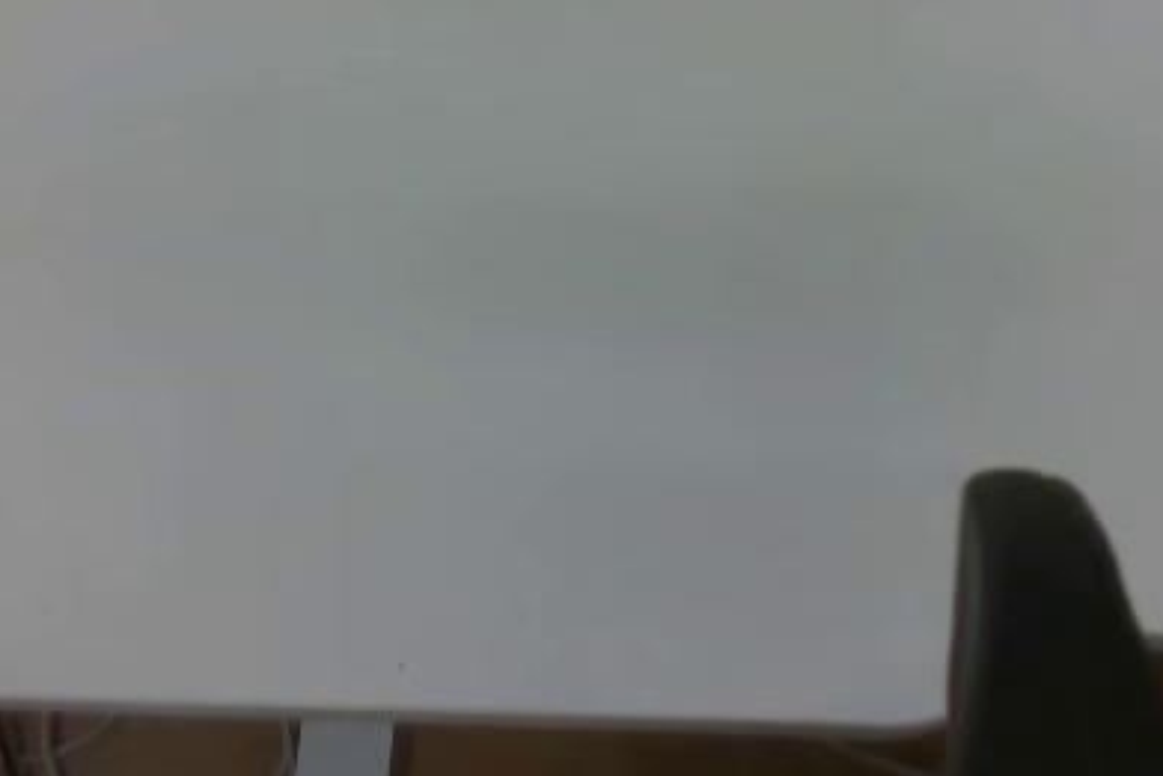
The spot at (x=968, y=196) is 0.0 centimeters above the table.
